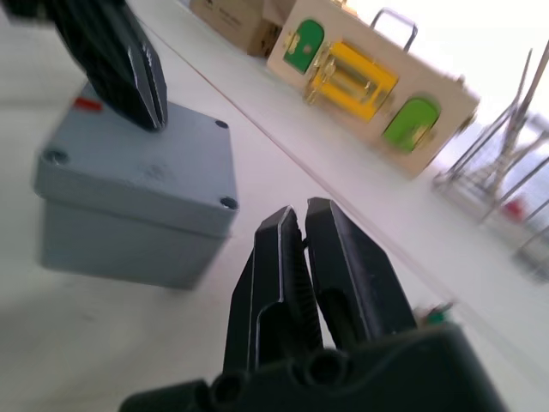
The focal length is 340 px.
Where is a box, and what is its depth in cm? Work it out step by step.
Position in the image: (141, 203)
Opposite edges: (36, 176), (237, 204)
Apparent span = √((237 − 36)² + (204 − 176)²) = 203 px
Actual span ≈ 6.6 cm
Distance from the camera = focal length × actual span ÷ apparent span = 340 × 6.6 ÷ 203 = 11.1 cm
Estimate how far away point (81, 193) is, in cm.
10.6
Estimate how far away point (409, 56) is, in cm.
41.9
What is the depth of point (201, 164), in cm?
13.8
